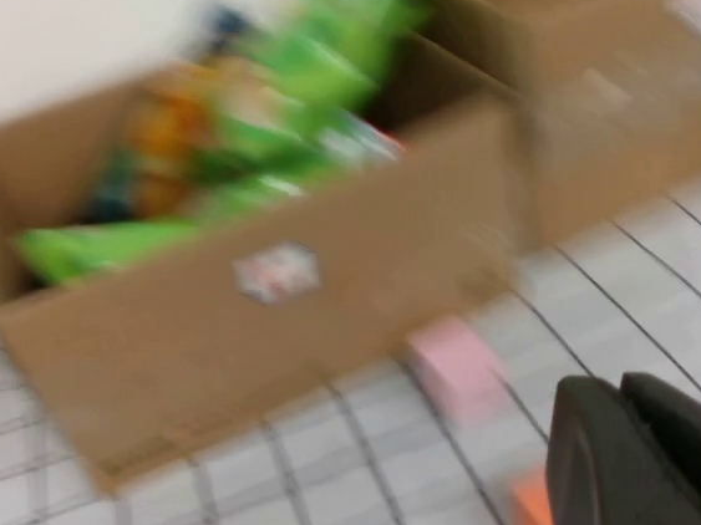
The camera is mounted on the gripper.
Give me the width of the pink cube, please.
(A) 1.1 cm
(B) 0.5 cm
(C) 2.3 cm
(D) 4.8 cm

D

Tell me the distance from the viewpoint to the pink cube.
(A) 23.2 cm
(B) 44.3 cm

B

